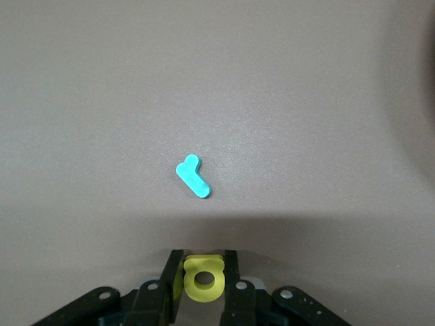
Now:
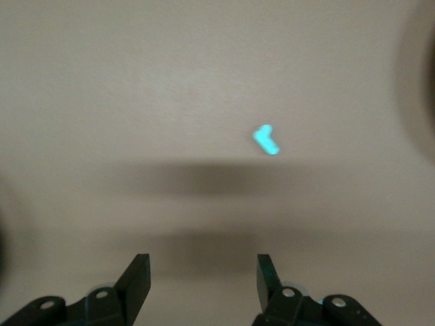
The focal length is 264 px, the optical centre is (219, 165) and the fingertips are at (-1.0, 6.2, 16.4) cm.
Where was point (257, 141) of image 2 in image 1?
[182, 178]
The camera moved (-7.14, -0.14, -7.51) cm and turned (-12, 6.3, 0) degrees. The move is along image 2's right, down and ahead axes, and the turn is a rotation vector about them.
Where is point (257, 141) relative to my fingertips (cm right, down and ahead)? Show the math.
Same point in image 1: (182, 178)
Lens distortion: small
Corrected for the turn = (182, 178) rotated by (12, -6.3, 0) degrees = (151, 122)
Shift in x = 151 - 257 = -106 px
Pixels from centre = 151 - 219 = -68 px
Depth = (focal length * move right - pixels from centre * move ahead) / shift = (264 * (-7.14) - (-68) * (-7.51)) / (-106) = (-1884.96 - 510.68) / (-106) = -2395.64 / (-106) = 22.6 cm
Right of the camera = (x - centre x) * depth / focal length = (257 - 219) * 22.6 / 264 = 3.3 cm
Down from the camera = (y - centre y) * depth / focal length = (141 - 165) * 22.6 / 264 = -2.1 cm
Offset = (right, down, depth) - fingertips = (3.3, -2.1, 22.6) - (-1.0, 6.2, 16.4) = (4.3, -8.3, 6.2) cm
If I closed now, would that point be between the fingertips? no
